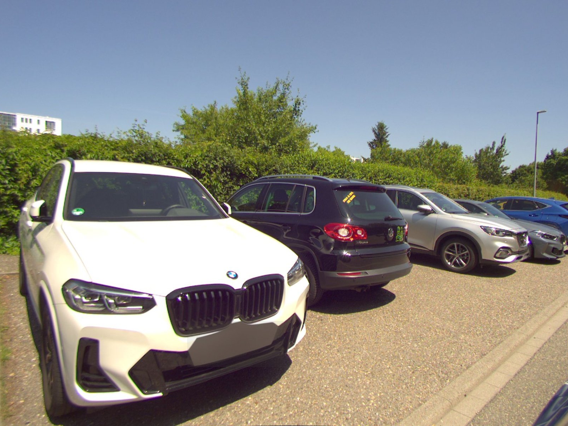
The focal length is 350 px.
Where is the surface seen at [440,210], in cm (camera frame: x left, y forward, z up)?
(-329, 730, 5)

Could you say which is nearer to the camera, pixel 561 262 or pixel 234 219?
pixel 234 219

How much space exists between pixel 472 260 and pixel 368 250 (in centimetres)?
378

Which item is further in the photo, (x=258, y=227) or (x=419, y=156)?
(x=419, y=156)

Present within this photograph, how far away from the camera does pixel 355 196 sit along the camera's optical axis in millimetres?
4448

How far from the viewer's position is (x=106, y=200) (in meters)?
4.93

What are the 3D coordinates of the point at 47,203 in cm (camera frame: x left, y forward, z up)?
(197, 299, 8)

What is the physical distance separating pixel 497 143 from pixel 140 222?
3575 centimetres

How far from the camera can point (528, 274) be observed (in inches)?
270

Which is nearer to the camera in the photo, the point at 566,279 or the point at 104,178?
the point at 104,178

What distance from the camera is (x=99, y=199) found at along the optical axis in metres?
4.16

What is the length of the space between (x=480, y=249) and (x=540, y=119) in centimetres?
2783

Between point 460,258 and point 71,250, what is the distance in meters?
6.75

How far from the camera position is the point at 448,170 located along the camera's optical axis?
1952 centimetres

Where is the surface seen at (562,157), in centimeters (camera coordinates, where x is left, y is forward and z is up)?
(-5825, 7201, 1109)

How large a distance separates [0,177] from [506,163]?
3406 cm

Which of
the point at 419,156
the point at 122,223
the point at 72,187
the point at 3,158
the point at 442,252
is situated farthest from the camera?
the point at 419,156

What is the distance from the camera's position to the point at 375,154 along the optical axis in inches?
868

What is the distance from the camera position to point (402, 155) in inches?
820

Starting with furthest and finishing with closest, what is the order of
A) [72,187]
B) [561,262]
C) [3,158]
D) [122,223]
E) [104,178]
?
[561,262] > [3,158] > [104,178] > [72,187] > [122,223]

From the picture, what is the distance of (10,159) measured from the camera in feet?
20.7

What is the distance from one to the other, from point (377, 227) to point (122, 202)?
352 centimetres

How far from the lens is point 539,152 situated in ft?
90.7
